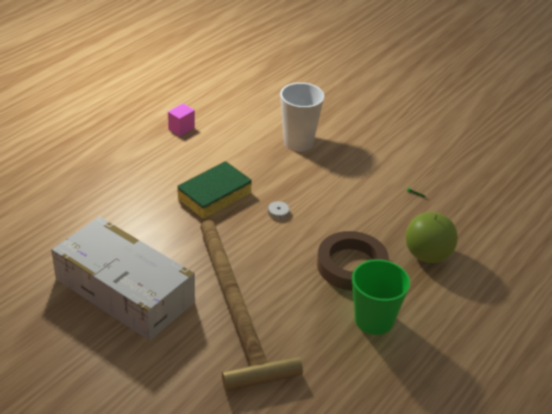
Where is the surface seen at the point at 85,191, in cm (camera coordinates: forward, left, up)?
(159.7, 32.6, 2.7)

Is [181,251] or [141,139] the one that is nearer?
[181,251]

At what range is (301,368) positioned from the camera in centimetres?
129.6

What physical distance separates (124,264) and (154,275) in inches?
2.01

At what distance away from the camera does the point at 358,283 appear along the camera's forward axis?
137.6 cm

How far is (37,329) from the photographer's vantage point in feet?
4.442

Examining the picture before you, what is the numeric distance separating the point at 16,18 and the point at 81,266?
0.874 metres

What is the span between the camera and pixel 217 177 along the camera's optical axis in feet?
5.236

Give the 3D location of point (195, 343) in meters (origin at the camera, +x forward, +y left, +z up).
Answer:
(1.348, 0.117, -0.198)

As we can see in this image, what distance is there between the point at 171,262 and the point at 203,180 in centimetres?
24.2

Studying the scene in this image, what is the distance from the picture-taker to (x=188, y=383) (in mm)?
1293

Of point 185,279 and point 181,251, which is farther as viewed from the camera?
point 181,251

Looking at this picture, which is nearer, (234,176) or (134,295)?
(134,295)

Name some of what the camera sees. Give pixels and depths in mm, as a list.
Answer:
- hammer (244, 325): 1346 mm

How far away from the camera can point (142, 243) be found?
4.631ft

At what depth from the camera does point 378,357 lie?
1.345m

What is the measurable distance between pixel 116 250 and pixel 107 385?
0.698ft

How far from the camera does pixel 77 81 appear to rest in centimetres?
185.3
